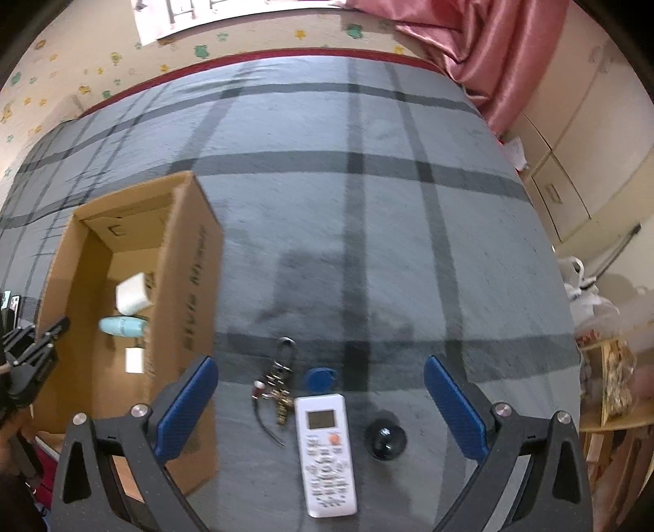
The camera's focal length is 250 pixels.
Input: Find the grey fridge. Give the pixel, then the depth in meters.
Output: I don't see any grey fridge in this image.
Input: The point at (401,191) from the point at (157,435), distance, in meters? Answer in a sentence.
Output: The direct distance between the point at (401,191) and the point at (157,435) works out to 0.377m.
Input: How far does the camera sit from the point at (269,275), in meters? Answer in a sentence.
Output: The point at (269,275) is at a depth of 0.287m.
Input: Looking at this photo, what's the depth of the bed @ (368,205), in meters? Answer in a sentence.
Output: The scene depth at the bed @ (368,205) is 0.327m.
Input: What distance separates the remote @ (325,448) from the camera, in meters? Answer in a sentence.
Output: The scene depth at the remote @ (325,448) is 0.202m.
